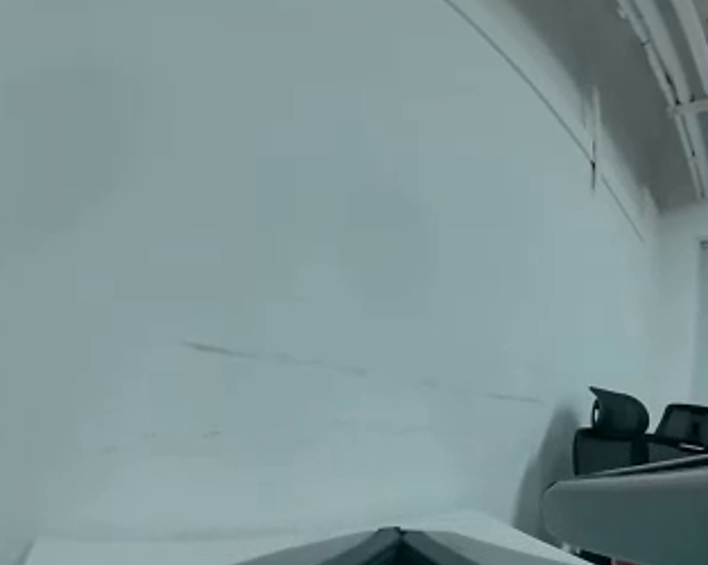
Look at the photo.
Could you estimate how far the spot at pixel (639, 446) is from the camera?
It's 92.1 cm away.
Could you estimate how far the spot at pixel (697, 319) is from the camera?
It's 160.7 cm away.
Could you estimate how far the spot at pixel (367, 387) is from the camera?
It's 62.9 cm away.
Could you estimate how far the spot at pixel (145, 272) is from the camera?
It's 47.1 cm away.
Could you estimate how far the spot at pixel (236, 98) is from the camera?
It's 56.9 cm away.
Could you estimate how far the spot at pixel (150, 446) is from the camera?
It's 43.1 cm away.
